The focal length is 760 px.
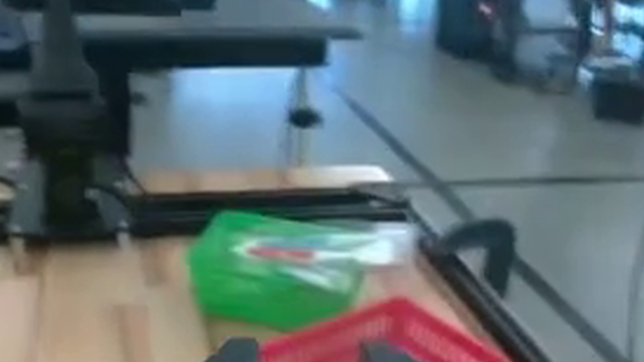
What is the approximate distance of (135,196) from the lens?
0.846 m

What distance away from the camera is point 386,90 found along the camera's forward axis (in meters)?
4.491

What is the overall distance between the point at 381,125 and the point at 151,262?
3.203 m

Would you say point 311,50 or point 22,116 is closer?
point 22,116

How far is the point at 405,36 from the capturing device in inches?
204.36

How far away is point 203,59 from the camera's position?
1111mm

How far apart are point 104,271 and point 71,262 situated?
38mm

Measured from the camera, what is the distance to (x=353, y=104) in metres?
4.128

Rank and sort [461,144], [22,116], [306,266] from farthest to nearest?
[461,144] → [22,116] → [306,266]

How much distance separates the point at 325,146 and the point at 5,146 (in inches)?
101.85

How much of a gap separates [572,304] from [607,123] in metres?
1.998

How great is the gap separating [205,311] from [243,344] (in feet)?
1.916

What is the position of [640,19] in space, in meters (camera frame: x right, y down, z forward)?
(1.748, -0.883, 4.468)

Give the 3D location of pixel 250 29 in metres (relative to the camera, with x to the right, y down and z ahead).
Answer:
(-0.108, -0.220, 1.124)

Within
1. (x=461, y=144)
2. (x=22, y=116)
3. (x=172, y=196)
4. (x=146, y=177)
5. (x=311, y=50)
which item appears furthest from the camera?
(x=461, y=144)

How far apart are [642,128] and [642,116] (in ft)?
0.422

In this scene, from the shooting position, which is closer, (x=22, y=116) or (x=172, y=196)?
(x=22, y=116)

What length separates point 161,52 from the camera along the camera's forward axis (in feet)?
3.540

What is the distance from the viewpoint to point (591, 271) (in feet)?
8.663

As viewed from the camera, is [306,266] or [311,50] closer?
[306,266]

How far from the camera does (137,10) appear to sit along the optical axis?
1.711ft

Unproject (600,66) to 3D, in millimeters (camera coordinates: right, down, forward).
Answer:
(1503, -613, 4365)

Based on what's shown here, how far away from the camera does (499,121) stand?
412.6cm
